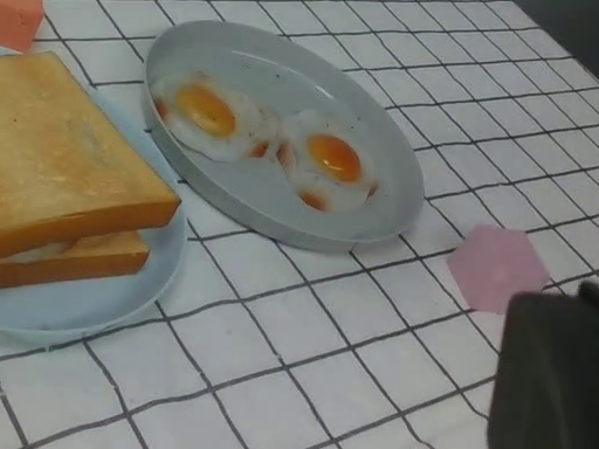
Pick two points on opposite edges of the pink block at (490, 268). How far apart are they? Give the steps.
True span ≈ 4.7 cm
Edges: (460, 288), (531, 244)
Span in the image = √((531 − 460)² + (288 − 244)²) = 84 px
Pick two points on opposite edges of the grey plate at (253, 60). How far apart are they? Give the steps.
True span ≈ 18.4 cm
Edges: (148, 52), (409, 226)
Span in the image = √((409 − 148)² + (226 − 52)²) = 314 px
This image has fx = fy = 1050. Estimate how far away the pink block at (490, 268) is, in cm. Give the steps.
Depth = focal length × true span ÷ span in the image = 1050 × 4.7 ÷ 84 = 58.8 cm
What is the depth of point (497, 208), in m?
0.69
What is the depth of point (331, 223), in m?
0.60
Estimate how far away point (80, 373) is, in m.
0.44
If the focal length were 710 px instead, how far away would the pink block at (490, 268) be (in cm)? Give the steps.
Depth = focal length × true span ÷ span in the image = 710 × 4.7 ÷ 84 = 39.7 cm
